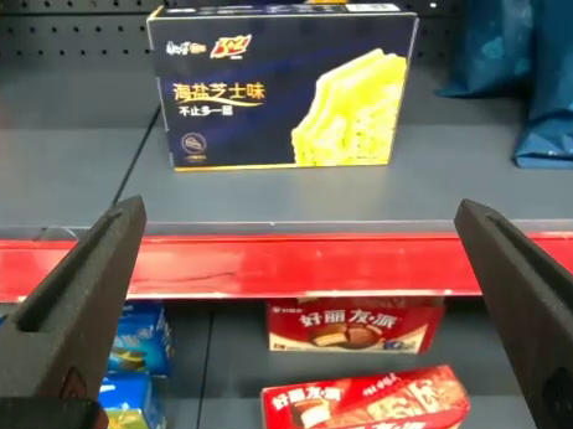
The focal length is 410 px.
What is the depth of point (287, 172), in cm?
33.8
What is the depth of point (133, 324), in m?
0.552
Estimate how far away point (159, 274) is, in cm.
26.8
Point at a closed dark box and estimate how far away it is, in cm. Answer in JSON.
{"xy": [279, 86], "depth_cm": 29.9}
